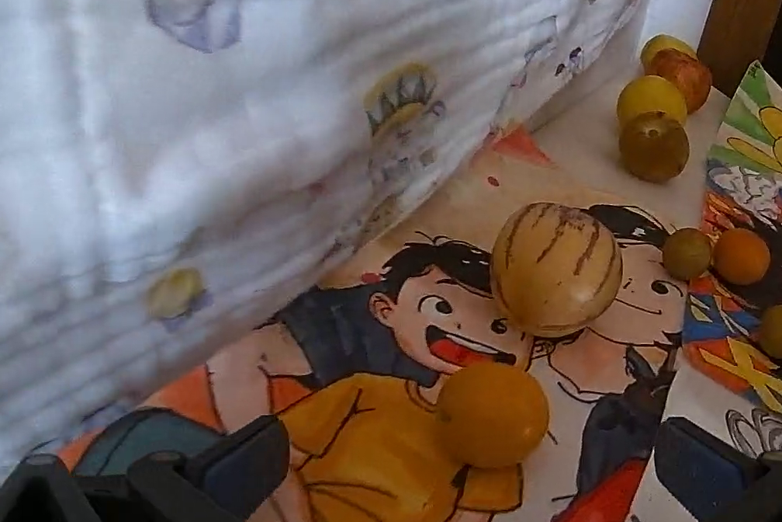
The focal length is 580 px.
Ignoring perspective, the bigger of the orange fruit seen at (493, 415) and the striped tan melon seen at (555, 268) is the striped tan melon.
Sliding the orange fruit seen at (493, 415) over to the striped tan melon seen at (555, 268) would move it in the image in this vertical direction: up.
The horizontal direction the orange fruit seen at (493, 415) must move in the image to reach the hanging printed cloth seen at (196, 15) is left.
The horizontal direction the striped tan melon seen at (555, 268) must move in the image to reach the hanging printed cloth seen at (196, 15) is left.
